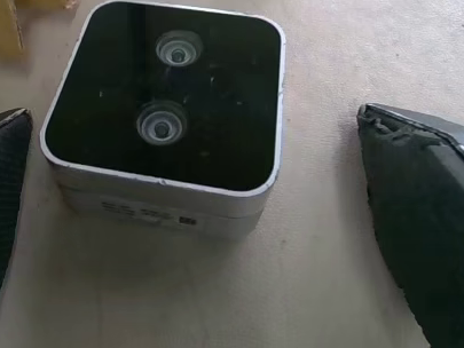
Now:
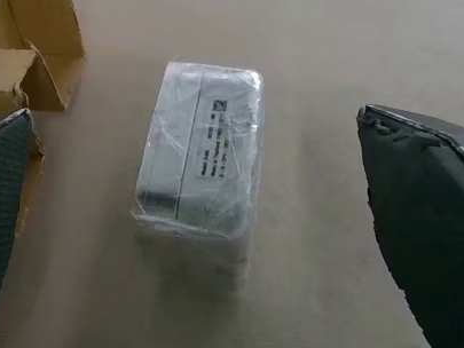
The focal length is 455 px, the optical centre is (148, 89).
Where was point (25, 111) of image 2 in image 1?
on the gripper
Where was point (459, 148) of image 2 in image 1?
on the gripper
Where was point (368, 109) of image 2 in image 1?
on the gripper
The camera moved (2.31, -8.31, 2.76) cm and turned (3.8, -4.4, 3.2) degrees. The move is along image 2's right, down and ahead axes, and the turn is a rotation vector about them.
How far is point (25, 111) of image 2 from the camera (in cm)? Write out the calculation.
Same point in image 1: it moves with the camera, so can't triangulate
Depth ≈ 9.8 cm
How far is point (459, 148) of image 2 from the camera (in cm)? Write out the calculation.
Same point in image 1: it moves with the camera, so can't triangulate
Depth ≈ 7.0 cm
